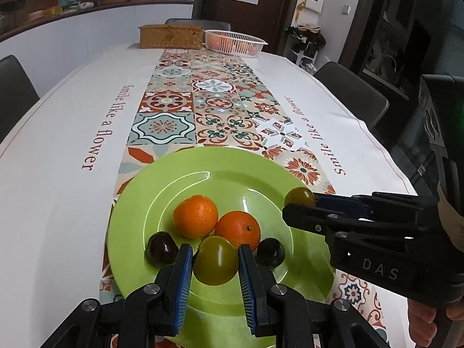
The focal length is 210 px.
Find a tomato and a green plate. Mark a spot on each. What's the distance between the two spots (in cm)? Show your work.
Tomato: pixel (215, 260), depth ≈ 10.8 cm
Green plate: pixel (234, 183), depth ≈ 23.7 cm
Gap across the image ≈ 5.3 cm
Depth gap = 23.7 − 10.8 = 12.9 cm
Total distance = √(gap across the image² + depth gap²) = √(5.3² + 12.9²) = 13.9 cm
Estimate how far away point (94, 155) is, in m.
0.247
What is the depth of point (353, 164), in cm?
32.7
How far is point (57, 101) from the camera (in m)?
0.339
